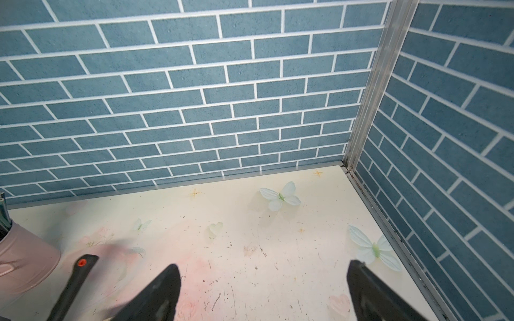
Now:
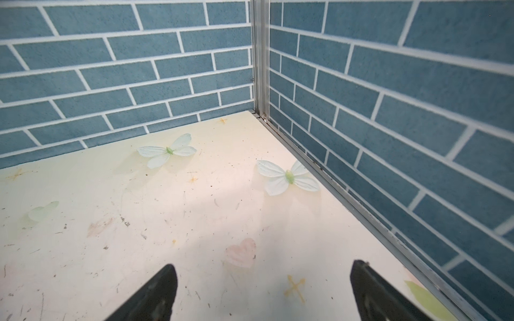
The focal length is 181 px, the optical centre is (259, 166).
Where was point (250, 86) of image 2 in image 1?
[344, 144]
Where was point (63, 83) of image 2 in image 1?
[226, 141]
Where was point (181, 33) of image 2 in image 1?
[305, 113]
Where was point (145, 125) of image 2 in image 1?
[261, 166]
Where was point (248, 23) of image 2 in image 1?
[358, 103]
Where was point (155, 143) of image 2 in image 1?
[270, 186]
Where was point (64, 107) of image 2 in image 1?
[221, 153]
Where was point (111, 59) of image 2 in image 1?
[256, 129]
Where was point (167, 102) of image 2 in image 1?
[279, 153]
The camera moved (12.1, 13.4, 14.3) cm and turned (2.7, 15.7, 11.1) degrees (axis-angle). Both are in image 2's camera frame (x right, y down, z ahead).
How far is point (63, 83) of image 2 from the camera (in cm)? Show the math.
Match in image 1: (226, 141)
Lens distortion: small
Without the rotation = (226, 141) rotated by (-2.7, -15.7, -11.1) degrees = (167, 160)
Parallax in x = 167 − 63 = 104 px
Pixels from centre = 167 − 259 = -92 px
Depth = (focal length × move right − pixels from centre × move ahead) / parallax = (181 × 12.1 − (-92) × 14.3) / 104 = (2190.1 − (-1315.6)) / 104 = 3505.7 / 104 = 33.7 cm
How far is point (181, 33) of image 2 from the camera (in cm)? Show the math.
Match in image 1: (305, 113)
Lens distortion: small, but non-square pixels can throw off triangulation
Estimated depth ≈ 37.1 cm
